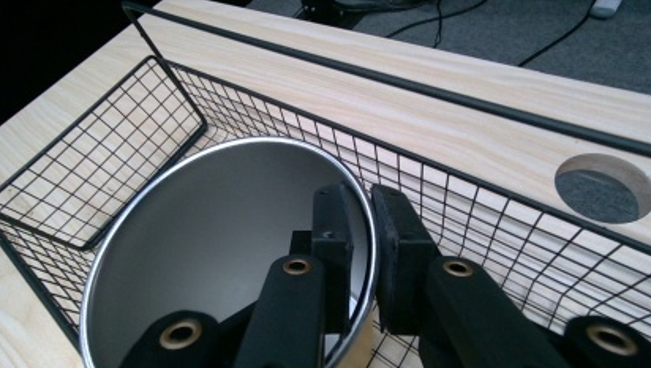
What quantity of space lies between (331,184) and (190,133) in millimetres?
256

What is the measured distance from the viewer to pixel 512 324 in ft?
0.17

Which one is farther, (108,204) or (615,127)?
(108,204)

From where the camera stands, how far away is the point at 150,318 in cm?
9.1

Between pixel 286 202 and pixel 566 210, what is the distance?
18.0 cm

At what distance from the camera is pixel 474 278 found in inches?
2.46

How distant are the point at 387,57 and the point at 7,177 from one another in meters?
0.39

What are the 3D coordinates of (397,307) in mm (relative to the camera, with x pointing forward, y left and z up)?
(73, -15, -26)

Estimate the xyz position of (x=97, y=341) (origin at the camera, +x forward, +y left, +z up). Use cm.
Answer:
(7.5, 5.1, -3.5)

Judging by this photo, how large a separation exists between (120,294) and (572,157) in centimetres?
25.3

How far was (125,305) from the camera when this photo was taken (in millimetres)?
86

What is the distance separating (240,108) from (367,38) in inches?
5.47

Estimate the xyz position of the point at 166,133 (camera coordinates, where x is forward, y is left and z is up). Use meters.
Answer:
(0.312, 0.145, 0.046)

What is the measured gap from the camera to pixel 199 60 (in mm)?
376

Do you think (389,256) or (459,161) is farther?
(459,161)

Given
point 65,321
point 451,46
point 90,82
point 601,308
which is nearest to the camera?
point 65,321

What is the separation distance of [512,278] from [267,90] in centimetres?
25.0

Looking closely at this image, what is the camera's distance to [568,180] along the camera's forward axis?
0.758 feet

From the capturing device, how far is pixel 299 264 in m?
0.07

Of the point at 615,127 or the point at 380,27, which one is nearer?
the point at 615,127

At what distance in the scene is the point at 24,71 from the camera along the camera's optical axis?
27.06 inches

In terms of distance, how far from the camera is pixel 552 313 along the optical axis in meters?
0.18

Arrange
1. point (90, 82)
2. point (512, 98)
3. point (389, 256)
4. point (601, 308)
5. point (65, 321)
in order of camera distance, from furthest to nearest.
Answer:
point (90, 82)
point (512, 98)
point (601, 308)
point (65, 321)
point (389, 256)
